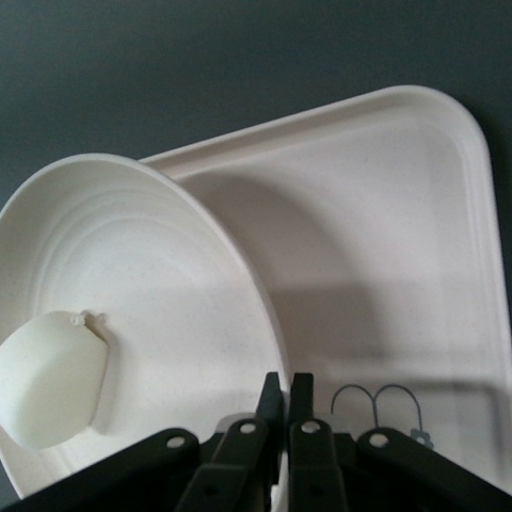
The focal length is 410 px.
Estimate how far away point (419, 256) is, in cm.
16.9
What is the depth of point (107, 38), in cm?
24.0
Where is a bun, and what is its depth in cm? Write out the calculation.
Location: (44, 379)
Opposite edges: (11, 333), (88, 425)
Apparent size = √((88 − 11)² + (425 − 333)²) = 120 px
Actual size ≈ 6.4 cm
Depth = focal length × actual size ÷ apparent size = 410 × 6.4 ÷ 120 = 21.9 cm
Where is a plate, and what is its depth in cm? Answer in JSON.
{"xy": [156, 256], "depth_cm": 21.0}
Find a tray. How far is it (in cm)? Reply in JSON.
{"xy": [412, 235], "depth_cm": 17.0}
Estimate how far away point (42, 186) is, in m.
0.20
